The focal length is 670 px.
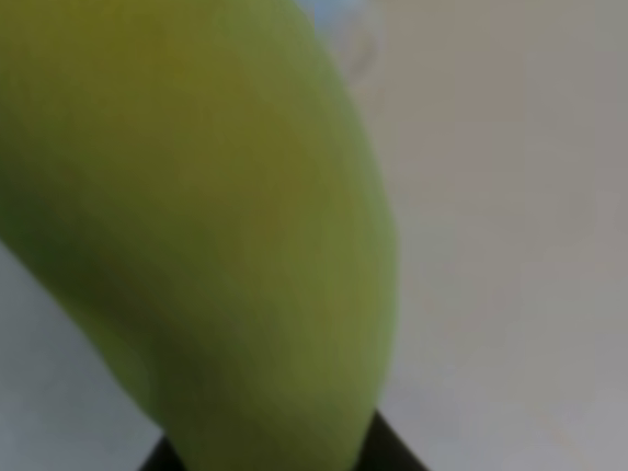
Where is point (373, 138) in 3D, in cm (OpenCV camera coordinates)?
(2.6, -4.2, 29.5)

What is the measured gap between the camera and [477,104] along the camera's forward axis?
295 mm

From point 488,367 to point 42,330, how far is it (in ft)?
0.669

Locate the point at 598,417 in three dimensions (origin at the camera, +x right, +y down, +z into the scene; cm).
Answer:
(13.7, 8.8, 32.1)

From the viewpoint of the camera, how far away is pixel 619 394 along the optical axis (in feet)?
1.050

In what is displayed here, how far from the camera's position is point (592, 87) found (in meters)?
0.297

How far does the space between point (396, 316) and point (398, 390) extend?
3.7 cm

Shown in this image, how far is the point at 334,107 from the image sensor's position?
27.5 centimetres

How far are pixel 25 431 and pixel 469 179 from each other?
23.1 cm

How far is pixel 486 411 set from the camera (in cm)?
31.8

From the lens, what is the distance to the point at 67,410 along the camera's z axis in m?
0.307

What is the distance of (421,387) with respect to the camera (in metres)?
0.315

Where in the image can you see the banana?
(216, 233)

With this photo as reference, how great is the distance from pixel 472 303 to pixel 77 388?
18.5 cm

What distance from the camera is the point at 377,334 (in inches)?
11.66
